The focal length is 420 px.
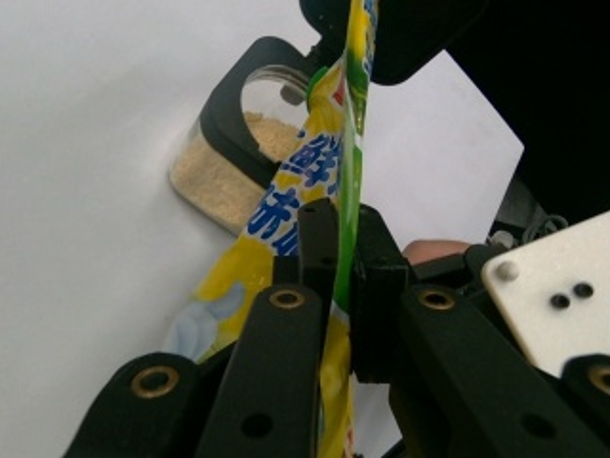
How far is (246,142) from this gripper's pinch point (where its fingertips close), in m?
0.092

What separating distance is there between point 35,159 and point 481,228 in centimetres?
36.0

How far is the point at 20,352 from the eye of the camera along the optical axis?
189 millimetres

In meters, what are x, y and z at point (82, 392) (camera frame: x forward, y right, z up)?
(0.198, -0.109, -0.080)

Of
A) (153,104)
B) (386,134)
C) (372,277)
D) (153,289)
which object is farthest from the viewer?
(386,134)

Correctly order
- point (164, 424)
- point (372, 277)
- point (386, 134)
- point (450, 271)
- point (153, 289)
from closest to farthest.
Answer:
point (164, 424) < point (372, 277) < point (450, 271) < point (153, 289) < point (386, 134)

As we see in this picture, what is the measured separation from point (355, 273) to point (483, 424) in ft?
0.134

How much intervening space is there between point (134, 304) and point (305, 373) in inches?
7.40

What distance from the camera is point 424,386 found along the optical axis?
0.229 ft

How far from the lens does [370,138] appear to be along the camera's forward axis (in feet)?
1.147

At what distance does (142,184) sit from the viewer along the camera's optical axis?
24.0 cm

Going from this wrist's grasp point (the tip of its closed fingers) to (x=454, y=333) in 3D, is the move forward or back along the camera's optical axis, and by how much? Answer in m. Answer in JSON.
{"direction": "back", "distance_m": 0.045}

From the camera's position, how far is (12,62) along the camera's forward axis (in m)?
0.220

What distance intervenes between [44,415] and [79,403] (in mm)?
14

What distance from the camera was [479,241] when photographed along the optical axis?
389 millimetres

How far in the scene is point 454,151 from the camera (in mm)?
405

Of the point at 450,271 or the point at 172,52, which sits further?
the point at 172,52

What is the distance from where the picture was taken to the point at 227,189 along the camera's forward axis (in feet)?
0.746

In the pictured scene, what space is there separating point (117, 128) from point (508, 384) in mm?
244

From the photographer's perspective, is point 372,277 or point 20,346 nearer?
point 372,277

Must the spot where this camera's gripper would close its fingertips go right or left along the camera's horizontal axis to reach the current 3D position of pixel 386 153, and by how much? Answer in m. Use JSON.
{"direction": "right", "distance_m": 0.062}

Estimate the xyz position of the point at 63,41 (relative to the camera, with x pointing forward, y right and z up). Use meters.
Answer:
(0.238, -0.142, 0.111)

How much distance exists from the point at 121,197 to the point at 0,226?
59mm

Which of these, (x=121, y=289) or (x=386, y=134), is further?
(x=386, y=134)

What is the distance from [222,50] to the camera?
29.4cm

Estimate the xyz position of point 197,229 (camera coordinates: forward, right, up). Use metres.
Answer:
(0.250, -0.066, 0.000)

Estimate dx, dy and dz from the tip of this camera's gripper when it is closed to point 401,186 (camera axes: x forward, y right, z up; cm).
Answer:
(24.2, 7.5, 3.9)
